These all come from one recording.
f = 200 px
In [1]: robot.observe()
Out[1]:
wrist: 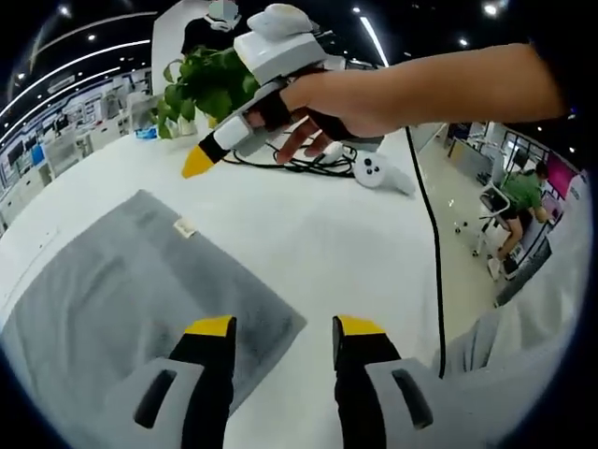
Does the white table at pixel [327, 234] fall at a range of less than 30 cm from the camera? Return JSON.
{"answer": true}

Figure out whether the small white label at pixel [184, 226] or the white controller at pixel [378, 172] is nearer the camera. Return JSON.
{"answer": "small white label"}

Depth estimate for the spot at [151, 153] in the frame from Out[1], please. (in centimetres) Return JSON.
{"answer_cm": 42.5}

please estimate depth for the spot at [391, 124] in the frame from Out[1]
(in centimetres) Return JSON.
{"answer_cm": 13.0}

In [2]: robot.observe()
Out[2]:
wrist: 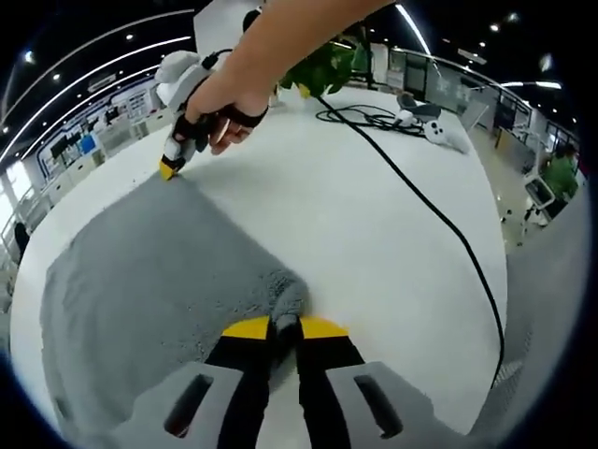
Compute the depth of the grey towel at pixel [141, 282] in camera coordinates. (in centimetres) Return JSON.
{"answer_cm": 13.5}

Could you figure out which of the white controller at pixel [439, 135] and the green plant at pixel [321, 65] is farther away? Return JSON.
{"answer": "green plant"}

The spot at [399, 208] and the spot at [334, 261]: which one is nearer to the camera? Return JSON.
{"answer": "spot at [334, 261]"}

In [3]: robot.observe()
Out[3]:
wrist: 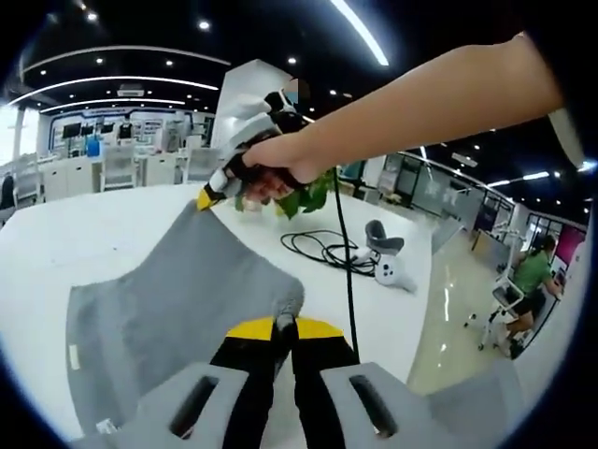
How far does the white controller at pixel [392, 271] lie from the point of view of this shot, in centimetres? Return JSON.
{"answer_cm": 47.0}

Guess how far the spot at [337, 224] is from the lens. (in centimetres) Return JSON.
{"answer_cm": 87.3}

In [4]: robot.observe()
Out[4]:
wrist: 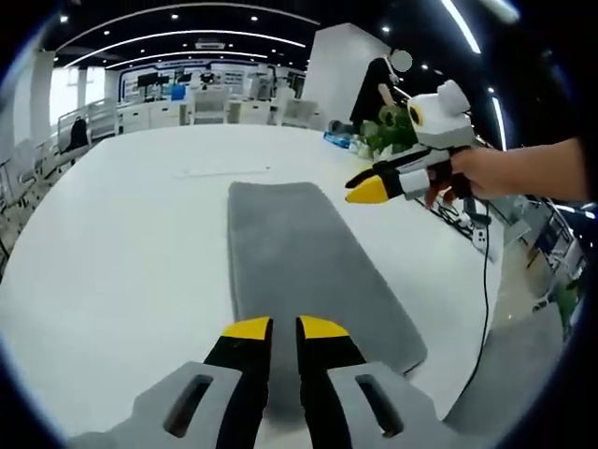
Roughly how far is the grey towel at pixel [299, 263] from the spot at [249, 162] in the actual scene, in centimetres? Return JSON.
{"answer_cm": 34.7}

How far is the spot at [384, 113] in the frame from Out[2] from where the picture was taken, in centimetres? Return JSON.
{"answer_cm": 52.9}

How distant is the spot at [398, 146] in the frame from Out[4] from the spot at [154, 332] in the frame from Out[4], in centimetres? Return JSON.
{"answer_cm": 78.4}

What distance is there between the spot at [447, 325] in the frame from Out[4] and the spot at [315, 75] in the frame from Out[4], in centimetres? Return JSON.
{"answer_cm": 397.0}

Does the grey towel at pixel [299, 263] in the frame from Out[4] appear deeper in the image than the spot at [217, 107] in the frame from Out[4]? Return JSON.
{"answer": false}

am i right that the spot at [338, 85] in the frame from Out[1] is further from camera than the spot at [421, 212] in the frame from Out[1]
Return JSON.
{"answer": false}

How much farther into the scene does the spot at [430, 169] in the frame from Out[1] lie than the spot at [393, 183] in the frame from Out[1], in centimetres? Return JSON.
{"answer_cm": 264.8}

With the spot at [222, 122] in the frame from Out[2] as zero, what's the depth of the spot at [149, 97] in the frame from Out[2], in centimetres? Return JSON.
{"answer_cm": 177.6}

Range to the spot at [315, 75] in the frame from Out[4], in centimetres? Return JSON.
{"answer_cm": 284.0}

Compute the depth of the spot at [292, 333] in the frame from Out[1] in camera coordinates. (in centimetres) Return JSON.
{"answer_cm": 15.1}

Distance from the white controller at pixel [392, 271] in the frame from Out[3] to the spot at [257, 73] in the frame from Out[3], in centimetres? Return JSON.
{"answer_cm": 351.4}

